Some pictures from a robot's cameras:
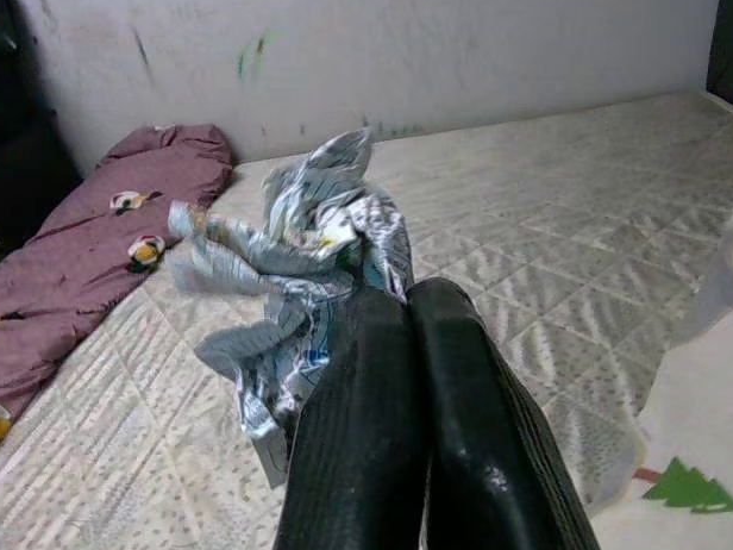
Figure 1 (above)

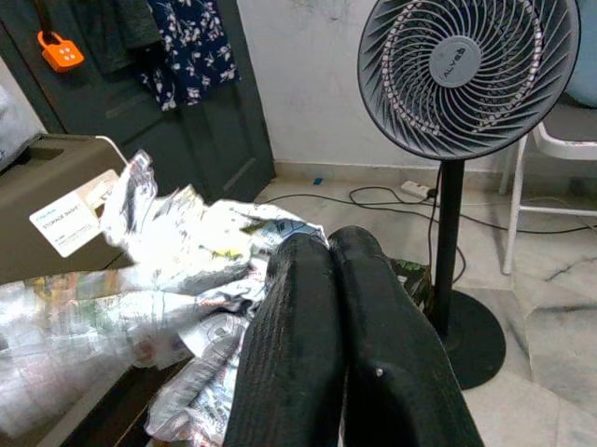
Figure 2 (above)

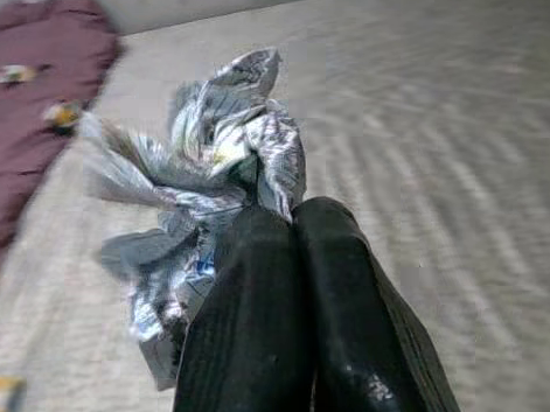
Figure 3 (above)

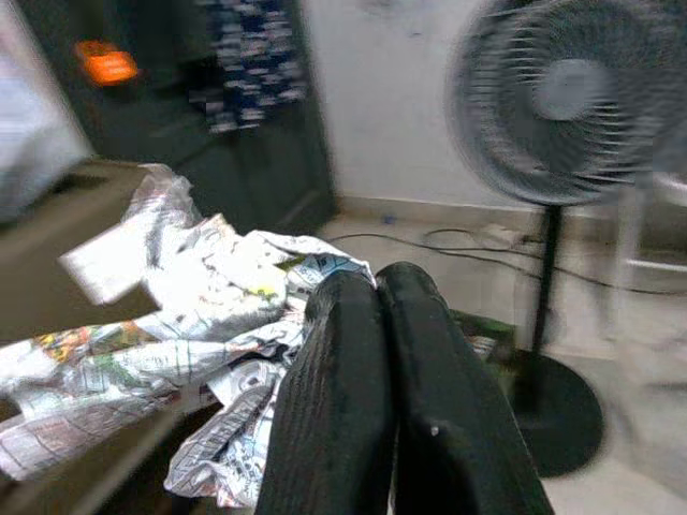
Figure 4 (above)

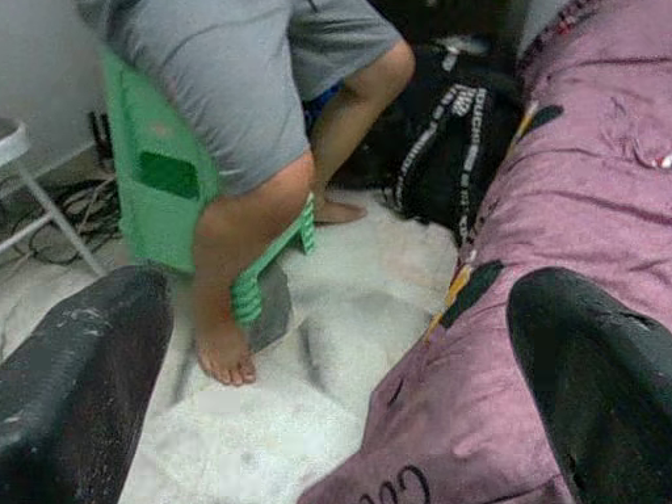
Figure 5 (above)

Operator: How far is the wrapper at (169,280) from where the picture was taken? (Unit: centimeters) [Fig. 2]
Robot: Around 10.2 cm.
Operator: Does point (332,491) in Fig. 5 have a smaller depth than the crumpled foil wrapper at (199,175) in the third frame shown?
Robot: No.
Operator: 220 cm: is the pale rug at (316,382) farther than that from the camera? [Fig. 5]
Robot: No.
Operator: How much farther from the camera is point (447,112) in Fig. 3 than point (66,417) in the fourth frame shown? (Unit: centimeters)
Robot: 65.6 cm.
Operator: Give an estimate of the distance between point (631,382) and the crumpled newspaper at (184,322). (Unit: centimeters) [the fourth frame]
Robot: Around 102.2 cm.
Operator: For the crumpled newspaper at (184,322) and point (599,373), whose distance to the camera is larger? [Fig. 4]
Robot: Point (599,373).
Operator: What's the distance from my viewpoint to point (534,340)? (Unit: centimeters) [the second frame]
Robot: Around 86.4 cm.
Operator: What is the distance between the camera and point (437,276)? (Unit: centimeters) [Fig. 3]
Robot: Around 52.8 cm.
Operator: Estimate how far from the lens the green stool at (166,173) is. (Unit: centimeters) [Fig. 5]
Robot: Around 102.1 cm.
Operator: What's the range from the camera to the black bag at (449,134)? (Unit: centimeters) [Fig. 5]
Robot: Around 124.7 cm.
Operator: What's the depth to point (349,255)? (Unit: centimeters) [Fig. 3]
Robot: Around 7.3 cm.
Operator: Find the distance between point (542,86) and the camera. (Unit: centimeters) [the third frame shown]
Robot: Around 79.3 cm.
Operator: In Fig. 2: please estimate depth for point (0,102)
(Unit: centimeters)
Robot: Around 41.6 cm.
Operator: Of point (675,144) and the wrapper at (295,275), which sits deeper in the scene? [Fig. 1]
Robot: Point (675,144).
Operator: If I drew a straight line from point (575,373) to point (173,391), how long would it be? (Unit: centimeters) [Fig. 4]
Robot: Around 96.8 cm.
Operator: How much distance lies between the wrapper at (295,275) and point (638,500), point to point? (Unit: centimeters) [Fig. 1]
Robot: Around 30.5 cm.
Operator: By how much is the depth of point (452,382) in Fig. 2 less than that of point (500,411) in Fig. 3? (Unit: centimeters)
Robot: 35.0 cm.
